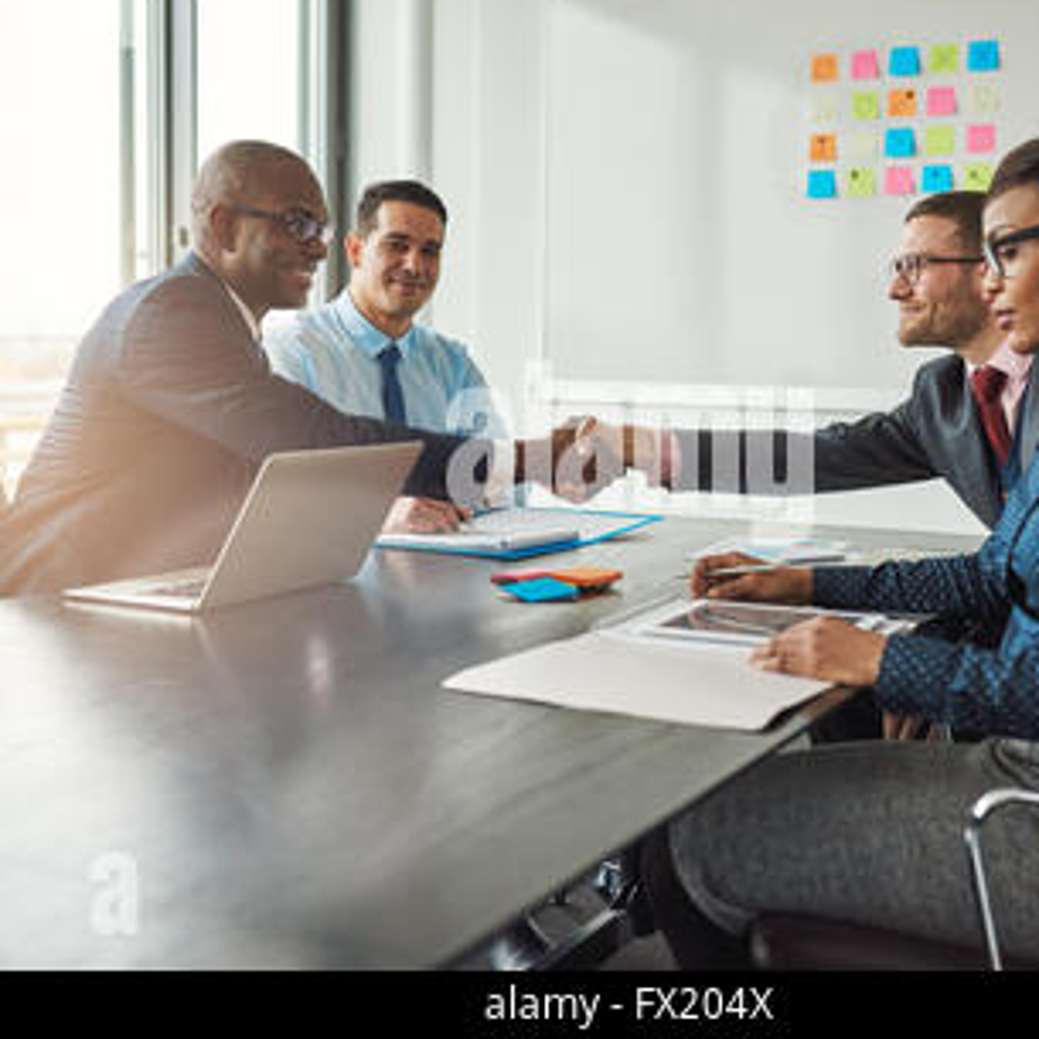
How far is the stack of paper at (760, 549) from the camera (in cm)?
233.8
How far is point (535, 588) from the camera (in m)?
1.917
